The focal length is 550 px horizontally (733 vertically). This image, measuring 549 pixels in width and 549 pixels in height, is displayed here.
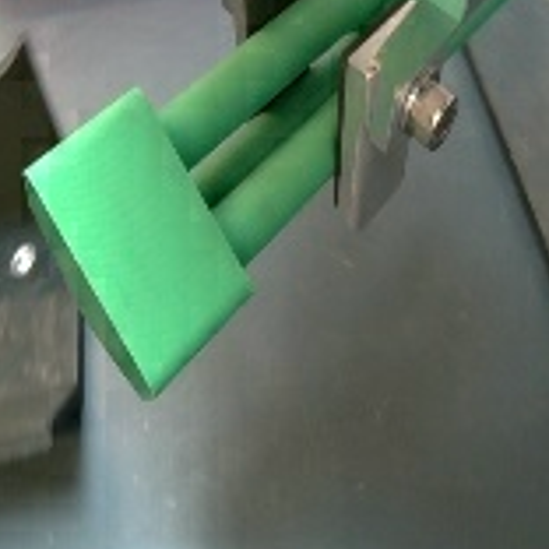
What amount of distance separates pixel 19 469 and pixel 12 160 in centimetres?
9.5

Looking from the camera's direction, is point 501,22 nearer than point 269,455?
No

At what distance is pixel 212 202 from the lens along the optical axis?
0.425 ft

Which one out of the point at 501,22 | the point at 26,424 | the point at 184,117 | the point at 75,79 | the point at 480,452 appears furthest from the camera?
the point at 75,79

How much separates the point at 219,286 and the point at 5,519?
0.147m

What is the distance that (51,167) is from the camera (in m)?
0.103

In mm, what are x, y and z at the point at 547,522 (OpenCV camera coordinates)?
(100, 68, 200)

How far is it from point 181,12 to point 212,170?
220 millimetres

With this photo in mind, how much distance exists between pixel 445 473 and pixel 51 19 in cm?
28.4

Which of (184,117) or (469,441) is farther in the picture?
(469,441)

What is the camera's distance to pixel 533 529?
0.653 ft

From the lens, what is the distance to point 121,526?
0.670ft

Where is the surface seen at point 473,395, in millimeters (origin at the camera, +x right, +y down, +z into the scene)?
(81, 37, 220)

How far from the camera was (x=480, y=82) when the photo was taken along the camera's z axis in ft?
0.962

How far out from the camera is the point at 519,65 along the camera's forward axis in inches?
10.51

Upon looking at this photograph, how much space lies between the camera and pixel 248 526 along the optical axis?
0.666ft

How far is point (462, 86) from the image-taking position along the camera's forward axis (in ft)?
0.959

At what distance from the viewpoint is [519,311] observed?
9.26 inches

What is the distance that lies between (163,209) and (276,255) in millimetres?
145

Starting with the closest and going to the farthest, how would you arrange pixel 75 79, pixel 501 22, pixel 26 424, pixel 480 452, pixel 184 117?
pixel 184 117 < pixel 26 424 < pixel 480 452 < pixel 501 22 < pixel 75 79

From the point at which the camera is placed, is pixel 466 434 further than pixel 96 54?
No

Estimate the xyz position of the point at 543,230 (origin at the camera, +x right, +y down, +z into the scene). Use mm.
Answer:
(121, -15, 242)
